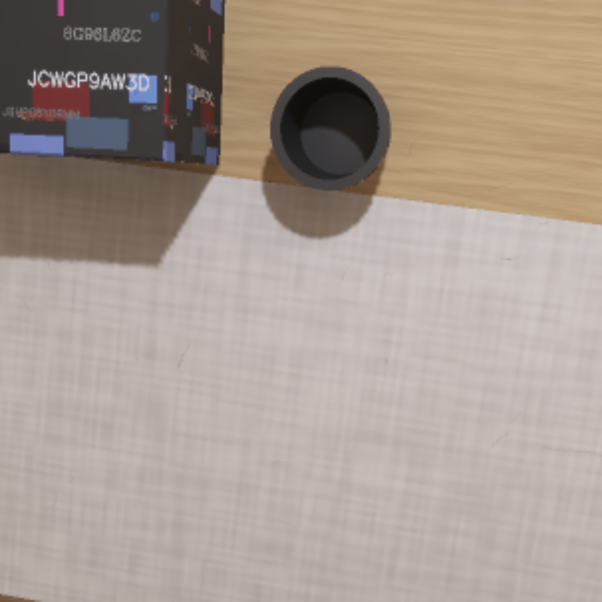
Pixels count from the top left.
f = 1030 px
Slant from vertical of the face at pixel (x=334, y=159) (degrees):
89°
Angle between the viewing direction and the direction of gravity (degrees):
10°
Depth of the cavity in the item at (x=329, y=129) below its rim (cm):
4.0 centimetres
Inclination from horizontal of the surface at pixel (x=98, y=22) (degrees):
0°
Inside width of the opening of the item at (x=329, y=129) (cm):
3.8 centimetres
